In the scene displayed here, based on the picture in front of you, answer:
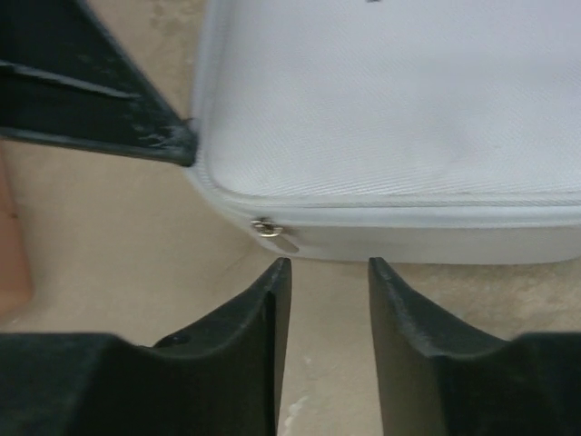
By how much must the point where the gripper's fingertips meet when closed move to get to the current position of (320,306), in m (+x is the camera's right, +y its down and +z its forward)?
(0.004, 0.036, 0.088)

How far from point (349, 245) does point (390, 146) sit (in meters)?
0.06

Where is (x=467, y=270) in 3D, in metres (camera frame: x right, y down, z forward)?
(0.103, 0.030, 0.219)

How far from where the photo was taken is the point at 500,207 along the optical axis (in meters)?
0.13

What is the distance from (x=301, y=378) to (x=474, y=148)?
15.9 cm

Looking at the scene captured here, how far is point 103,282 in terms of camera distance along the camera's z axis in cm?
28.1

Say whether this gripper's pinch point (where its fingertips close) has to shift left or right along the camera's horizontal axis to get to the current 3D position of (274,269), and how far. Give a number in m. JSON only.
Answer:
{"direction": "left", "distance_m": 0.020}

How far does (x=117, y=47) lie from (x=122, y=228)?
15.4cm

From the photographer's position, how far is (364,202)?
0.15 metres

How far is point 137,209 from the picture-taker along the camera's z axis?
11.48 inches

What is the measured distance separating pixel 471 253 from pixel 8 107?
0.650ft

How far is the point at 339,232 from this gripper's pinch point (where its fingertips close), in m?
0.02

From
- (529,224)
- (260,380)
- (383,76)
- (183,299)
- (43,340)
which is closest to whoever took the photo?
(43,340)

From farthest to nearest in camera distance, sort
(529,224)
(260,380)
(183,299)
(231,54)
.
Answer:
(183,299) > (231,54) > (529,224) > (260,380)

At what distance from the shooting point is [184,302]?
0.26 metres

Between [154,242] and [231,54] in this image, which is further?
[154,242]

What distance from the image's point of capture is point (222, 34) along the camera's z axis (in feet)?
0.66

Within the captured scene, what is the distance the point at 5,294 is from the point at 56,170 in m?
0.10

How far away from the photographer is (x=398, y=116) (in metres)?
0.16

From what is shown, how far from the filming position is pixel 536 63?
0.485 ft

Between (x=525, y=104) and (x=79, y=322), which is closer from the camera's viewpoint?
(x=525, y=104)

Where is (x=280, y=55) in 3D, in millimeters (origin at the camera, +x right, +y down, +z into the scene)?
(-4, -74, 183)

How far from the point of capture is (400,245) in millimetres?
181

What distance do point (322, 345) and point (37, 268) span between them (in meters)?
0.21

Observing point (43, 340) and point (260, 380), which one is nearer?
point (43, 340)

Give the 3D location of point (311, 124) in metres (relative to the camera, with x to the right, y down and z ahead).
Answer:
(0.009, -0.039, 0.166)

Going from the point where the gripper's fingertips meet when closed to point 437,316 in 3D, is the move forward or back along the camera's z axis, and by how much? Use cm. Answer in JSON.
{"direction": "back", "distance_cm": 6.2}
